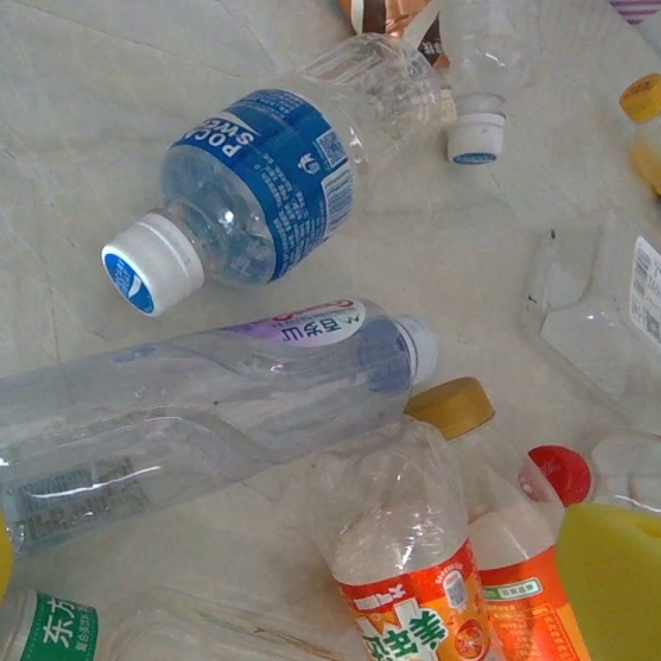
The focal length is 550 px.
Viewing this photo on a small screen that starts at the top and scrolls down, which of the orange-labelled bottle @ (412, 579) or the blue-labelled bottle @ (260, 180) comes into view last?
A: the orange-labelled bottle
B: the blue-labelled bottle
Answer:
A
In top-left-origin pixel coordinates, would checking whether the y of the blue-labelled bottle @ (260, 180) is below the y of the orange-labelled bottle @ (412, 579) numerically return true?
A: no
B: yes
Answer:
B
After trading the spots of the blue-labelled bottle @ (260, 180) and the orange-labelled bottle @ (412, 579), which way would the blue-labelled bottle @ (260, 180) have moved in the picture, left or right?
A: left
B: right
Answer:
B
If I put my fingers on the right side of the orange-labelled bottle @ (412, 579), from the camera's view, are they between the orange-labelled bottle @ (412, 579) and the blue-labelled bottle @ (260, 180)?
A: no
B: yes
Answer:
A
